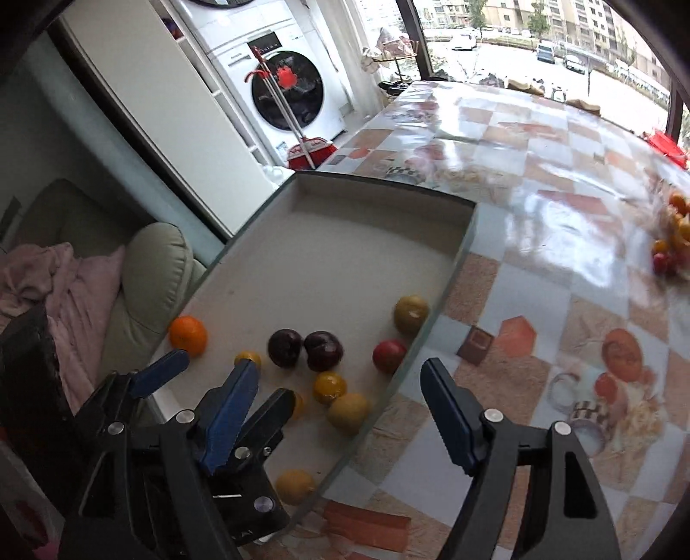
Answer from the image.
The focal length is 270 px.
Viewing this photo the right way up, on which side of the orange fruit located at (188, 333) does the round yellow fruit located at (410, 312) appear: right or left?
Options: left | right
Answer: right
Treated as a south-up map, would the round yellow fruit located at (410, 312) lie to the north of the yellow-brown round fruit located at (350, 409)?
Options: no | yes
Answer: no
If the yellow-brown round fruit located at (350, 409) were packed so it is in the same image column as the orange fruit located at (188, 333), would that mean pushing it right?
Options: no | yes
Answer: no
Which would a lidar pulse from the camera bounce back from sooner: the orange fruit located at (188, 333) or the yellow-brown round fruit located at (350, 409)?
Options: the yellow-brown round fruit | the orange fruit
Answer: the yellow-brown round fruit
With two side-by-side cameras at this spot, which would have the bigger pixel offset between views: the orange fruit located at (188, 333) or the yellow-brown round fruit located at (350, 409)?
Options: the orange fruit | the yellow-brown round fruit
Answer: the yellow-brown round fruit
